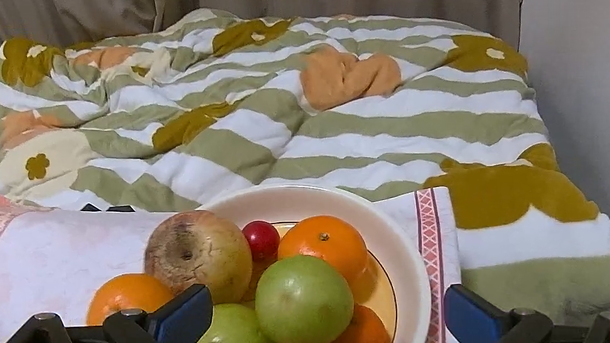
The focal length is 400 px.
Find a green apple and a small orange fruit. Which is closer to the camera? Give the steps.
Green apple: at (303, 301), depth ≈ 19.5 cm
Small orange fruit: at (329, 238), depth ≈ 25.3 cm
Compare the depths: 19.5 < 25.3
Closer to the camera: green apple
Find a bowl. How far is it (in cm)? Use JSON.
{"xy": [276, 204], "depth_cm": 31.6}
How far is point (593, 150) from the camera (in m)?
0.723
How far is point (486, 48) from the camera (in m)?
0.901
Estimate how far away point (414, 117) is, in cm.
73.1
